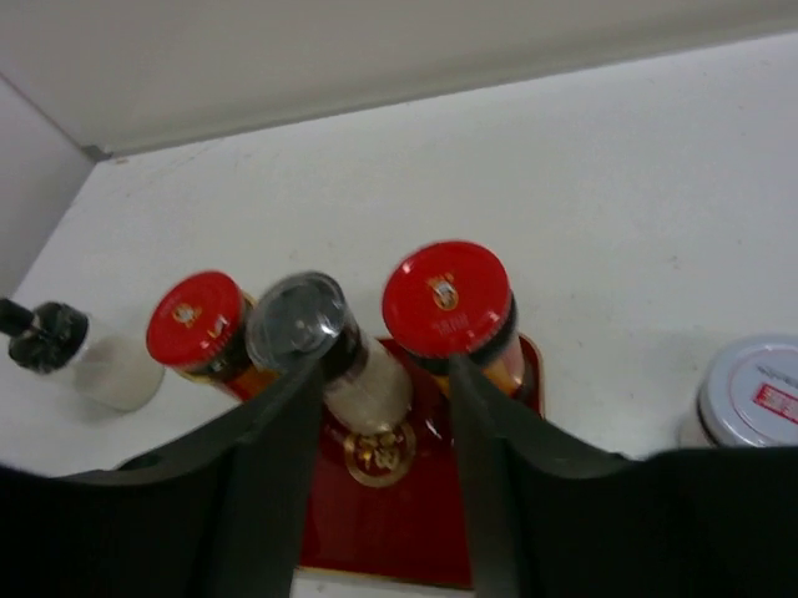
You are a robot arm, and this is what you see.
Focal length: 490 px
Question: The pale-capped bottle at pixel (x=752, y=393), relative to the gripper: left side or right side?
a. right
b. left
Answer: a.

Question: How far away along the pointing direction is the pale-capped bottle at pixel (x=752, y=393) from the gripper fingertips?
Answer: 2.6 cm

